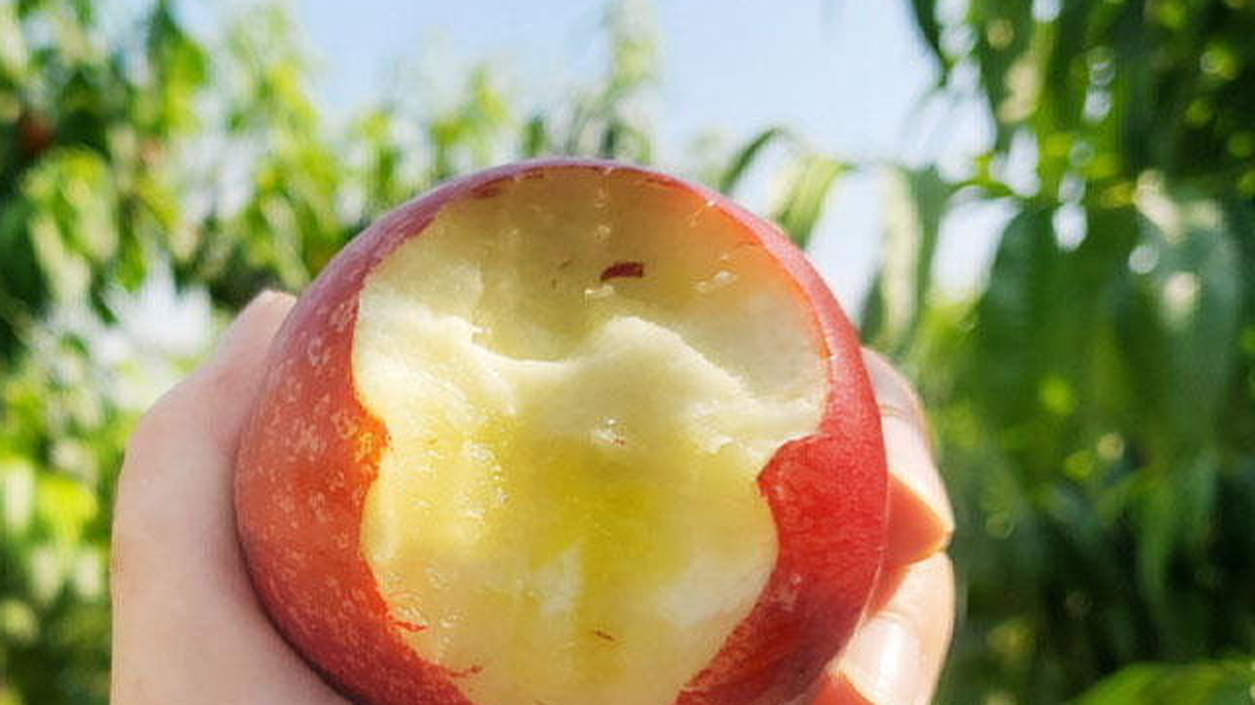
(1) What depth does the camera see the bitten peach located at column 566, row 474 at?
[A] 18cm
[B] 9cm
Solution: A
